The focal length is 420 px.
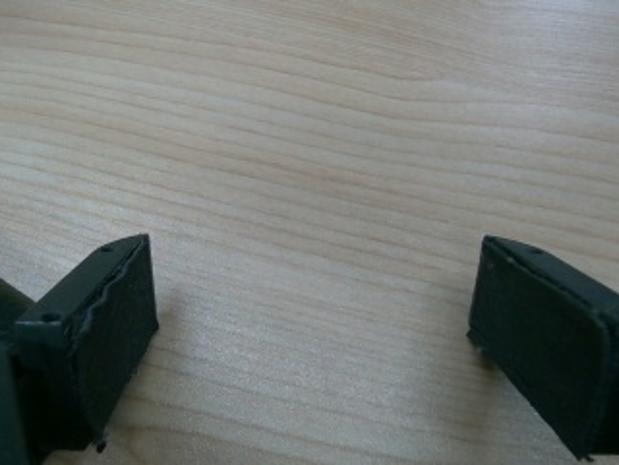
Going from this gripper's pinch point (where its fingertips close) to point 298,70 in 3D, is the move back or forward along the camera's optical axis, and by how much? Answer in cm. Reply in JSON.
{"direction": "forward", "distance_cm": 3.1}

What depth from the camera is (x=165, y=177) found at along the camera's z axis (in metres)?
0.120

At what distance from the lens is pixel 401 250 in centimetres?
11.3

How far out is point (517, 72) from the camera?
14.9 centimetres

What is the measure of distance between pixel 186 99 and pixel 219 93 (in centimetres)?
1.1

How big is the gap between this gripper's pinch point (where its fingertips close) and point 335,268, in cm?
0.8

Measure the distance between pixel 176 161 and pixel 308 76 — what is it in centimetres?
5.4

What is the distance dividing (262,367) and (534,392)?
5.4 cm

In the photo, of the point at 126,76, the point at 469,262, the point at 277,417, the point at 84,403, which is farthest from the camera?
the point at 126,76

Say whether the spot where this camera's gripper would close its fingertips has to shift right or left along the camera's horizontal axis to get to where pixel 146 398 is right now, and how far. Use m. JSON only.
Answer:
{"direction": "left", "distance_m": 0.036}

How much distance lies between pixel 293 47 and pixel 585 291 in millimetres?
121

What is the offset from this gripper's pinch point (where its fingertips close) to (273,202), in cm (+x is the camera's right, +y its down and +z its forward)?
(-1.0, -1.5, 0.5)

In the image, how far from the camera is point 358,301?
10.5cm

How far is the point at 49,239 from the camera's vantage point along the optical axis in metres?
0.108

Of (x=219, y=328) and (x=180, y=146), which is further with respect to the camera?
(x=180, y=146)

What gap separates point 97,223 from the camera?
0.111m

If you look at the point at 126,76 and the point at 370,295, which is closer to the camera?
the point at 370,295

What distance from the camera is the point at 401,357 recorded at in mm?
100

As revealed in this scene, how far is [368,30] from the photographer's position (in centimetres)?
15.6

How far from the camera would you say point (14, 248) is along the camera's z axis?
0.106 metres

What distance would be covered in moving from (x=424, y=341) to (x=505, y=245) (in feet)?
0.103

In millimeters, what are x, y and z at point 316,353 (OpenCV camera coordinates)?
(1, 28, 98)

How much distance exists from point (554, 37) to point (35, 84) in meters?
0.184

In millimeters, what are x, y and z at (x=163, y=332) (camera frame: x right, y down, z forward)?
(-35, 24, 98)

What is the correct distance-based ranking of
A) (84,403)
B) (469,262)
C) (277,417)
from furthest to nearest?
(469,262), (277,417), (84,403)

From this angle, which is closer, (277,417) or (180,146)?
(277,417)

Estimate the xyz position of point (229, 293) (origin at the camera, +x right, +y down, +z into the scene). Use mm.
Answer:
(-20, 15, 104)
